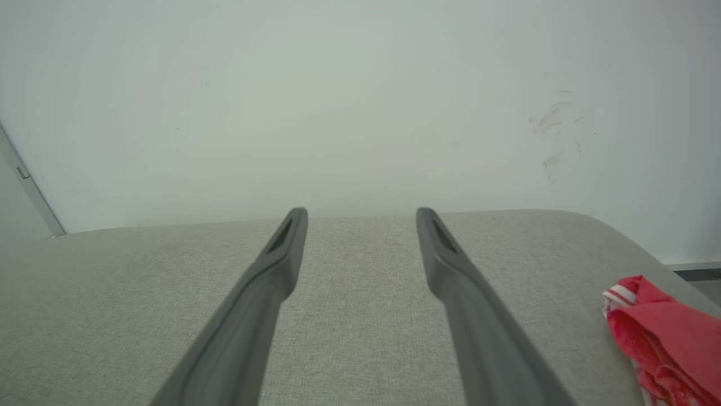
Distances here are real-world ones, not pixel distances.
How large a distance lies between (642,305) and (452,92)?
18.59 inches

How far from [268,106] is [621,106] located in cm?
73.8

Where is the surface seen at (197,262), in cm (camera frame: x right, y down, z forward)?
(-22.9, 8.8, 38.9)

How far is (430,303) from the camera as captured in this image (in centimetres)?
28.3

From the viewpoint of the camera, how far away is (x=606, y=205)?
0.628 meters

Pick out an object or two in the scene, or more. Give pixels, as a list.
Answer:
- garment (664, 333)

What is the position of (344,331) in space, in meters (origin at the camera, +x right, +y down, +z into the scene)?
(-0.013, 0.124, 0.260)

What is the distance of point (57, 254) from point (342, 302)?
554mm

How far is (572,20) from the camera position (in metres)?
0.486

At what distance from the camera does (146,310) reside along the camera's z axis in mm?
308

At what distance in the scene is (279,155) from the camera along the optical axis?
0.656 metres

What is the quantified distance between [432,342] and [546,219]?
0.315m

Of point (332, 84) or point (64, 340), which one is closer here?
point (64, 340)

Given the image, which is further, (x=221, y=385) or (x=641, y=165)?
(x=641, y=165)

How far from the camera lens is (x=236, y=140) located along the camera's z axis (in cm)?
65.1

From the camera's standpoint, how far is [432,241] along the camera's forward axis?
87 mm

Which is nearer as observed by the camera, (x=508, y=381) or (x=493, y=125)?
(x=508, y=381)

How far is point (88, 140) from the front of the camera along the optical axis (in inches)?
27.33
